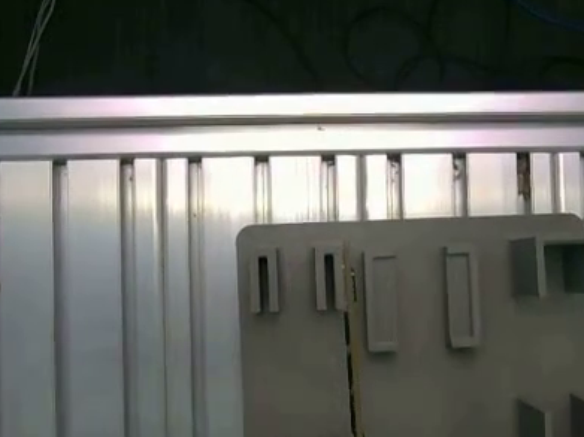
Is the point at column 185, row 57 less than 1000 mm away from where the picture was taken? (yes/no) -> no
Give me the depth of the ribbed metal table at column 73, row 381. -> about 348 mm
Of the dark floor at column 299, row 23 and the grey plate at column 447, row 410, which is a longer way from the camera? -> the dark floor
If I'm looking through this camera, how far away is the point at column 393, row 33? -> about 1223 mm
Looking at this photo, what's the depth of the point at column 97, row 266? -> about 354 mm
